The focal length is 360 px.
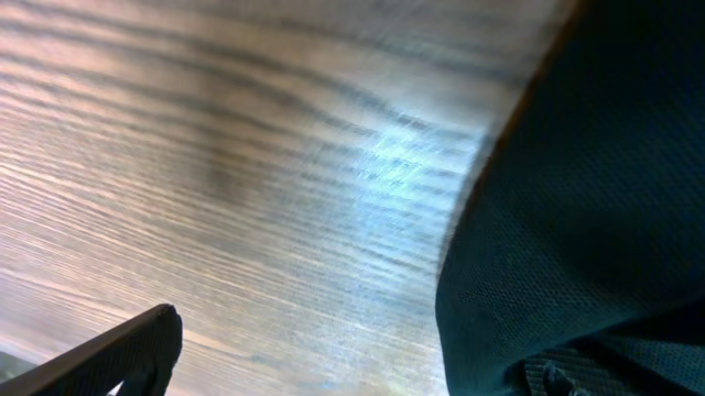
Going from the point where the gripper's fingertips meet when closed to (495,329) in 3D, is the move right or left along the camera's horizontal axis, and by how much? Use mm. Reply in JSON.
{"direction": "right", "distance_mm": 36}

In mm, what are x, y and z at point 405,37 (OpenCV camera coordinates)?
(9, -27, 61)

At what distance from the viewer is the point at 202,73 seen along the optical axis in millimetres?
77

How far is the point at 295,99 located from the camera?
7.5cm

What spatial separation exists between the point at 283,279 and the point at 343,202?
0.05 meters

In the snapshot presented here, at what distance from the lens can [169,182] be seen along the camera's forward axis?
107mm

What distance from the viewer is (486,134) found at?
68mm

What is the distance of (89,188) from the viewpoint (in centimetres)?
12.3

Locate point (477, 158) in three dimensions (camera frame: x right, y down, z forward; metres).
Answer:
(0.025, -0.008, 0.072)

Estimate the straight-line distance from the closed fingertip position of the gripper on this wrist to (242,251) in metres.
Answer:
0.05

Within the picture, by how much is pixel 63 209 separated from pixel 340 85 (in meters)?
0.13

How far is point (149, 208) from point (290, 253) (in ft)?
0.17

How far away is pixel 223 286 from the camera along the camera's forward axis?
5.57 inches

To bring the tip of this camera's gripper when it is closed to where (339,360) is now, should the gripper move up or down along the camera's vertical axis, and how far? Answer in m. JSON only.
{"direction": "down", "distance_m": 0.036}

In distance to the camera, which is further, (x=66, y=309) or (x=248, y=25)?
(x=66, y=309)

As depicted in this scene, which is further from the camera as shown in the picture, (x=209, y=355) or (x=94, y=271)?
(x=209, y=355)

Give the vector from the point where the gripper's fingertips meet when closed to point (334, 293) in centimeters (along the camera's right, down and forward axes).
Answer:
(-0.6, -0.2, 2.5)

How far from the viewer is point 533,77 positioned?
0.06m

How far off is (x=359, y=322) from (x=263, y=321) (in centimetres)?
4.7

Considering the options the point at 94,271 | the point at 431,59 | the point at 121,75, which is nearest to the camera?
the point at 431,59

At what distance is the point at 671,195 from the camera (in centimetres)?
5.7

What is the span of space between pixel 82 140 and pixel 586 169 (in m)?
0.13

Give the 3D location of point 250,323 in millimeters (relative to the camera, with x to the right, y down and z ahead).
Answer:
(-46, 55, 157)

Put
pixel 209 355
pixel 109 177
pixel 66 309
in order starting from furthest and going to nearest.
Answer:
pixel 66 309 → pixel 209 355 → pixel 109 177

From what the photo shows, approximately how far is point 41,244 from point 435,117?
19.6 cm

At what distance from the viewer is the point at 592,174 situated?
0.06 meters

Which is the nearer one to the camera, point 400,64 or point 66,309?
point 400,64
